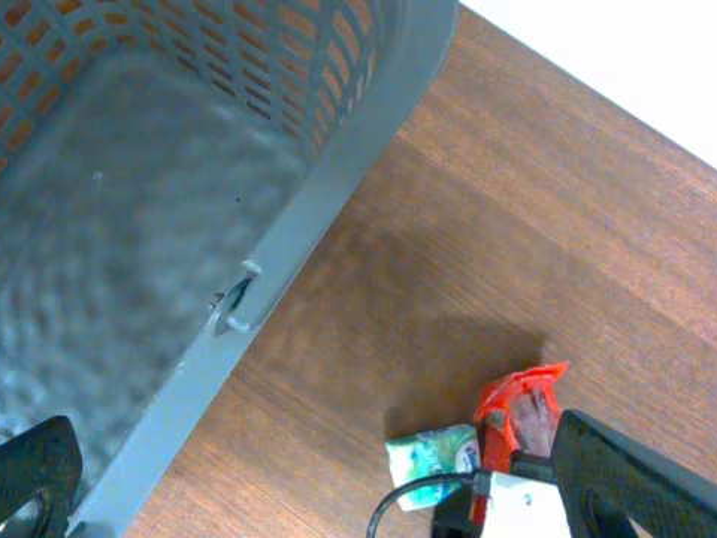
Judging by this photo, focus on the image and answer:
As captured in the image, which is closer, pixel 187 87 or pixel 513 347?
pixel 187 87

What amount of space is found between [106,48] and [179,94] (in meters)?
0.071

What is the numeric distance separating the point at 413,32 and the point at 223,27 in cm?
19.5

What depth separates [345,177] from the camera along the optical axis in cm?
16.2

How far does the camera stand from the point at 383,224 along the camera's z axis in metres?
0.452

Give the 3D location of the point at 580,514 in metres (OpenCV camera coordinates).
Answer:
(0.039, 0.044, 0.089)

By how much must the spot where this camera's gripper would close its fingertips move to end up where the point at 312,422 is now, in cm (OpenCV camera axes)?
(-3.2, 10.1, 33.2)

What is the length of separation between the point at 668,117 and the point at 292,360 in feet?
1.365

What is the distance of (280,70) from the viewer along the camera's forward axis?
1.038 feet

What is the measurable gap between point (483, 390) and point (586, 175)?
0.741 ft

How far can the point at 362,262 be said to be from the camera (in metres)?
0.446

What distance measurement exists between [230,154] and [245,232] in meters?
0.069

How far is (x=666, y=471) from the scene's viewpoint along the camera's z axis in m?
0.072

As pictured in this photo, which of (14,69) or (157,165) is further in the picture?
(157,165)

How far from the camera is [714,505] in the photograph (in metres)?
0.064

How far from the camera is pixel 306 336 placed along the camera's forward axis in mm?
434

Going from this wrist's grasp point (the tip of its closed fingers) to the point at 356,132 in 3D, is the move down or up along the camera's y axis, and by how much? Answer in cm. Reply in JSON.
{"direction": "up", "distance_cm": 8.0}

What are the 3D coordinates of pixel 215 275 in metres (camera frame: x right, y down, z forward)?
(-0.120, 0.006, 0.400)

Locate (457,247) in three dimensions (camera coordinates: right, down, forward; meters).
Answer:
(0.090, -0.020, 0.456)

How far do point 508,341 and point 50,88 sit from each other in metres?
0.448

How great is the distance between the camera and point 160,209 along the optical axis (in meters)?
0.401

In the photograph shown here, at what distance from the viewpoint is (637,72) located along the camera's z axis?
45.1cm

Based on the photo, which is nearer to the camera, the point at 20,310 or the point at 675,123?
the point at 20,310

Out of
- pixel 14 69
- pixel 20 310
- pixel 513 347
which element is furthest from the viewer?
pixel 513 347

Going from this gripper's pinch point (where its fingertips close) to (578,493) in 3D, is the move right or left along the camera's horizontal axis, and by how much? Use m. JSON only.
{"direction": "right", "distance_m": 0.048}

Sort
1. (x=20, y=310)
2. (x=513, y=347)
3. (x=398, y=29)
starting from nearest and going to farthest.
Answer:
(x=398, y=29) → (x=20, y=310) → (x=513, y=347)

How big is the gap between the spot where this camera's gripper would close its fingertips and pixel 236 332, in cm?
7.5
